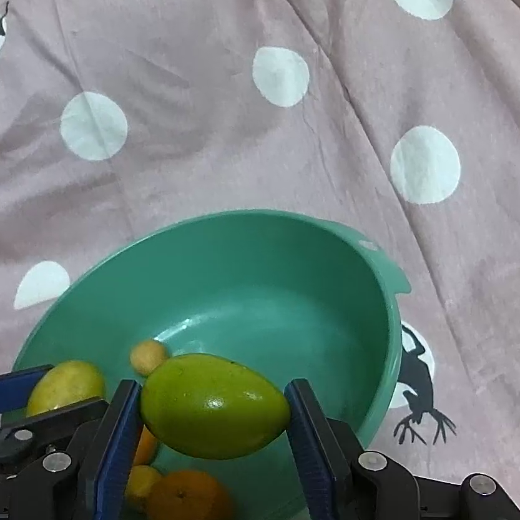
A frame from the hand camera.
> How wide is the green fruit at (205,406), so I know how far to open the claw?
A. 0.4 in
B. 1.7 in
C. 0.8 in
B
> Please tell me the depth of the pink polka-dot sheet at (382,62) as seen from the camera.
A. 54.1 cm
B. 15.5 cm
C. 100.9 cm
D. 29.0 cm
D
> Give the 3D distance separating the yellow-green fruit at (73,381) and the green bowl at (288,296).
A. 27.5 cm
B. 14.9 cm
B
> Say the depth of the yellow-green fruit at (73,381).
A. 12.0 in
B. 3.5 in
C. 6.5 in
C
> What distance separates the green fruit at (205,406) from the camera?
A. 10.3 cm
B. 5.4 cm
A
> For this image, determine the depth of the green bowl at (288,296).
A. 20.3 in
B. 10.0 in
B
